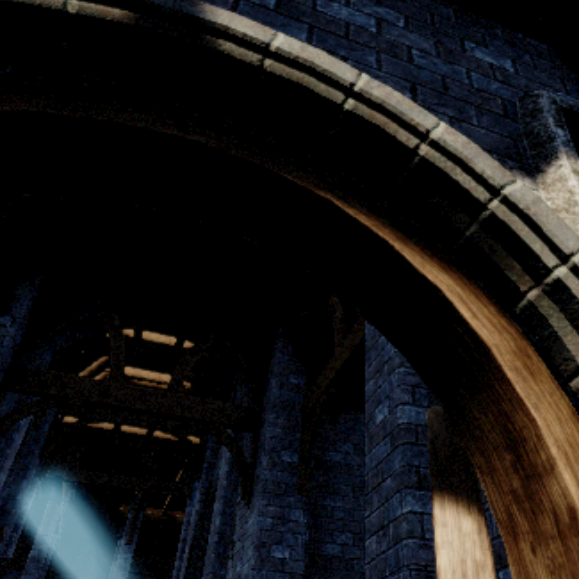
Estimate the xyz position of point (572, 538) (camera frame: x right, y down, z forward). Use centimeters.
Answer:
(84, 72, 165)

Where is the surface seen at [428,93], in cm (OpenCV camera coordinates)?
(70, -98, 269)

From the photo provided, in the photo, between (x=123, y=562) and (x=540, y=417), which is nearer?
(x=540, y=417)

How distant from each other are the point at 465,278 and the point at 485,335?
9.7 inches

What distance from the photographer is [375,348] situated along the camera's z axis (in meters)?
6.14

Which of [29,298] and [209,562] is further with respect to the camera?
[209,562]

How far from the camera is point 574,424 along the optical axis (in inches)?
71.4

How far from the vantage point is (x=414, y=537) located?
453 centimetres

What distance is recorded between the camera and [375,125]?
2.03 meters

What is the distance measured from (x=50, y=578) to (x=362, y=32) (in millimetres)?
32786

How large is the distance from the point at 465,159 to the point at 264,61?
810 mm

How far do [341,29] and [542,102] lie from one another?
1.13m

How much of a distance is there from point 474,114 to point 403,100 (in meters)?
0.85

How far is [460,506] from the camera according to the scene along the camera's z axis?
2.21 m

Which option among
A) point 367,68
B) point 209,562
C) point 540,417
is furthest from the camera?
point 209,562

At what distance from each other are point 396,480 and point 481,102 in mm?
3318

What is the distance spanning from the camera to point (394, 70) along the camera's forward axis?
2719 mm

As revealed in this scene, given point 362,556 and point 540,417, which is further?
point 362,556

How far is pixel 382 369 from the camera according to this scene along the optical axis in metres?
5.79

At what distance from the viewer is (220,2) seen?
2.58 metres

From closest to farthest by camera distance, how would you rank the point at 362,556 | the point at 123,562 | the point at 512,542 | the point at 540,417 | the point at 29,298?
the point at 540,417, the point at 512,542, the point at 362,556, the point at 29,298, the point at 123,562

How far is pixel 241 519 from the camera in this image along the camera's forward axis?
1082cm

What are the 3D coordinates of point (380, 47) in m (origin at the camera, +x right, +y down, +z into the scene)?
(0.48, -1.27, 2.82)
